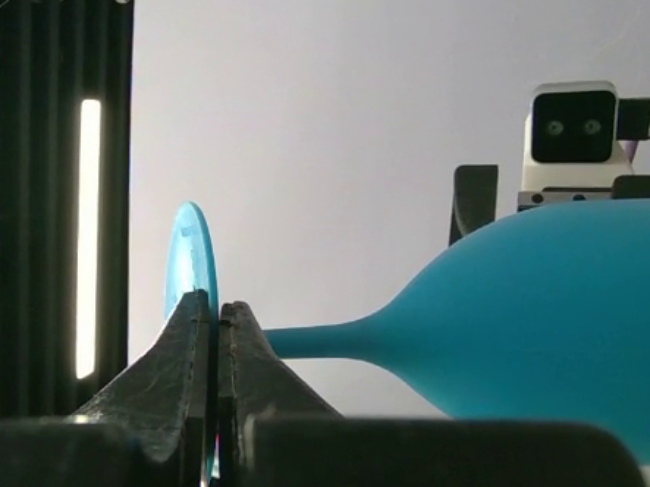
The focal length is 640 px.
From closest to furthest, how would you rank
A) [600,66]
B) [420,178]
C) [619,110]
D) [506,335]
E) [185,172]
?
[506,335]
[619,110]
[600,66]
[420,178]
[185,172]

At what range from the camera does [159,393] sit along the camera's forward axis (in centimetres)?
8.1

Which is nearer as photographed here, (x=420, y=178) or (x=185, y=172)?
(x=420, y=178)

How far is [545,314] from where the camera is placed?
0.171 m

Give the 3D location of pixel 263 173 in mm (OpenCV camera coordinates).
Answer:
(-86, -95, 858)

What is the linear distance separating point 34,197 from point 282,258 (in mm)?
2367

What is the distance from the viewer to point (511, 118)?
75.8cm

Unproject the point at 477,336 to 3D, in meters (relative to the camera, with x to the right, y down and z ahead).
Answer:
(0.039, 0.024, 0.172)

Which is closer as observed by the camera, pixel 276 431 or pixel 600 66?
pixel 276 431

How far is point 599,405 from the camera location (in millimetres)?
171

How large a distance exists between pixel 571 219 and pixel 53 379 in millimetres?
3230

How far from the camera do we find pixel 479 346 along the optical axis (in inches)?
6.77

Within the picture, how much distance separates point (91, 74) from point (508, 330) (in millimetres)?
2850

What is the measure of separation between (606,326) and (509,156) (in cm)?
62.4

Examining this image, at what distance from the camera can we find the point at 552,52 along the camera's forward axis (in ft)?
2.405

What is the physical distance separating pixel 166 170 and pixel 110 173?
78.22 inches

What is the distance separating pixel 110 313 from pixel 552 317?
2.939 metres

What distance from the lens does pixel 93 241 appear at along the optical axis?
9.062ft

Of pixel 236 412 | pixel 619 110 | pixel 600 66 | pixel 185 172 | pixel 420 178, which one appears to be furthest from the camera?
pixel 185 172

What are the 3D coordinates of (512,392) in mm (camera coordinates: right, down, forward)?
(47, 38, 172)

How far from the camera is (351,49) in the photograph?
792 mm

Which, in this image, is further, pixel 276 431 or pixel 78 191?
pixel 78 191

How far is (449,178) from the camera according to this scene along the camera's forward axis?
0.791m
